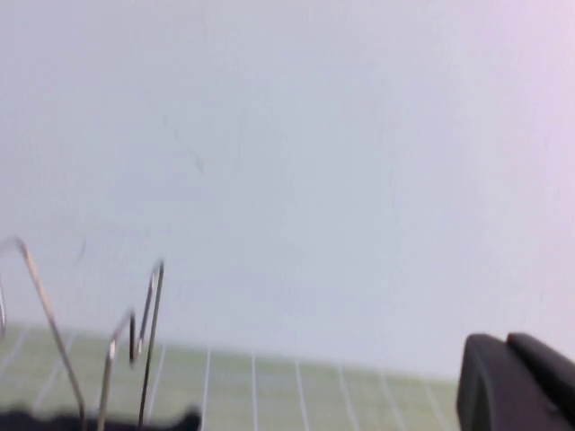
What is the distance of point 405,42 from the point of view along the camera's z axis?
1.721 feet

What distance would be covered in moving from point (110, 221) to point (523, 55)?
448 millimetres

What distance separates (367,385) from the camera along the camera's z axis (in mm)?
586

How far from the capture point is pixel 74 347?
0.549 metres

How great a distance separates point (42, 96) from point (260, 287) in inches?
11.50

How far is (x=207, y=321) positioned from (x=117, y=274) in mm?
111

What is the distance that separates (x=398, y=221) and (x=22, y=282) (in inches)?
16.09

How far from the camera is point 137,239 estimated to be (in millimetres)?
586

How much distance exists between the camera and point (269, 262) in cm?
59.4

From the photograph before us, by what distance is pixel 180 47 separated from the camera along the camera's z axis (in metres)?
0.520

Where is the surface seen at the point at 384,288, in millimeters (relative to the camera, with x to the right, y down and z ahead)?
(110, 69, 609)

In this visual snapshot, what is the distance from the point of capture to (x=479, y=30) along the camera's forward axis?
20.57 inches

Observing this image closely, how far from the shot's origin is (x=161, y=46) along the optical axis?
519 mm

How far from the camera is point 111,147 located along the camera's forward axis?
554mm

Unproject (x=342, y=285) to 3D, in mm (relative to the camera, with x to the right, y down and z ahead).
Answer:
(64, 66, 606)

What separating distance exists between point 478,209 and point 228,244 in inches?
10.60

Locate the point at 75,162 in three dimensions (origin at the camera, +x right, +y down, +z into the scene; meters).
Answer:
(-0.214, -0.066, 0.557)

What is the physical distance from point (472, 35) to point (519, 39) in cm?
4.7
